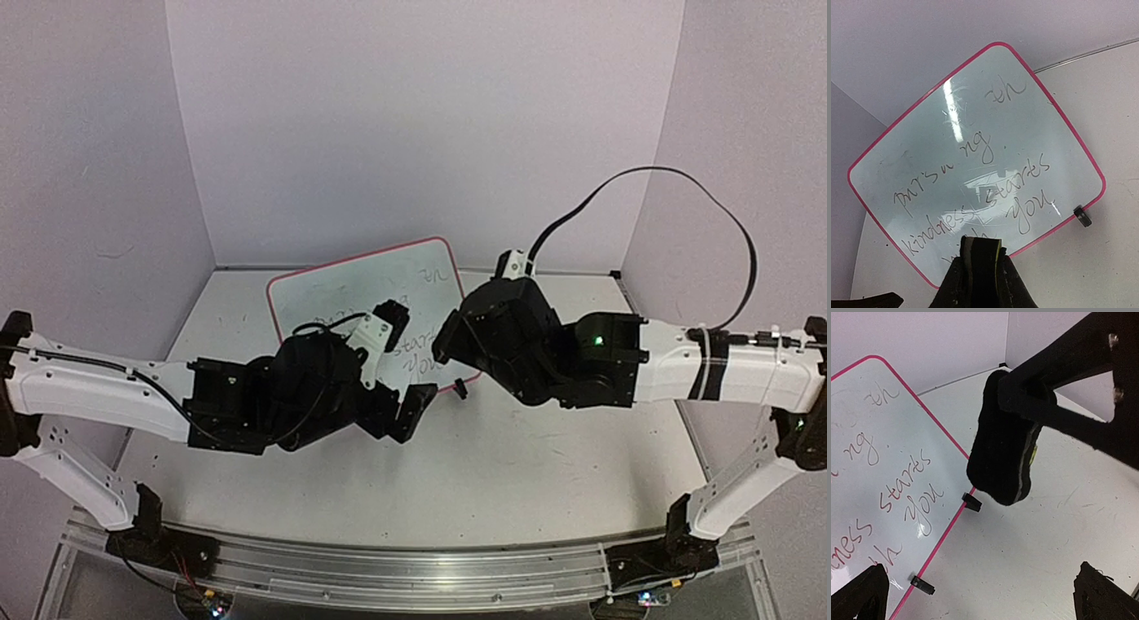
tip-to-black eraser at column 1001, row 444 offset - right: 1.0 centimetres, then up: 4.7 centimetres, then forward: 4.8 centimetres
